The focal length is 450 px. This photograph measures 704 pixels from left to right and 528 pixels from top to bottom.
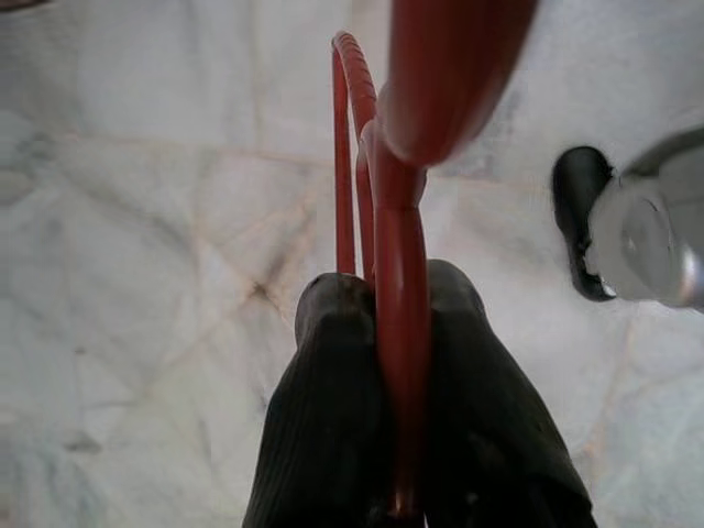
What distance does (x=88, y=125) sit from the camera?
842 millimetres

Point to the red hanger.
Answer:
[397,241]

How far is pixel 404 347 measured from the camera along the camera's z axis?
63 mm

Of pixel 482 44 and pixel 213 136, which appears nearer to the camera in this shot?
pixel 482 44

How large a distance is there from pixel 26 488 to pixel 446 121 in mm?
1328

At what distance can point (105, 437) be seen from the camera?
3.024 feet

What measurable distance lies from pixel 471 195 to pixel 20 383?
1.00 metres

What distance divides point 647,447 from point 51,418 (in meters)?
1.11

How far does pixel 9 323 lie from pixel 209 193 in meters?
0.57

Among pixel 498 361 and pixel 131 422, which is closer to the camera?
pixel 498 361

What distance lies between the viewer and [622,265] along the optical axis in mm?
328

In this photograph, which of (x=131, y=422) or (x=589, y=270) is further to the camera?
(x=131, y=422)

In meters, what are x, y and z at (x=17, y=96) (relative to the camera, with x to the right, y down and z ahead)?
(-0.671, -0.327, 0.871)

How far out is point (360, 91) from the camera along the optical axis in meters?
0.10

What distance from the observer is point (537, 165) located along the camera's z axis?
0.59 metres

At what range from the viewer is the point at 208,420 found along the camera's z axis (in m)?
0.85

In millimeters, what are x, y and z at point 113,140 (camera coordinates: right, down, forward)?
(-456, -229, 827)

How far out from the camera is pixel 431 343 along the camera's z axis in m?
0.07
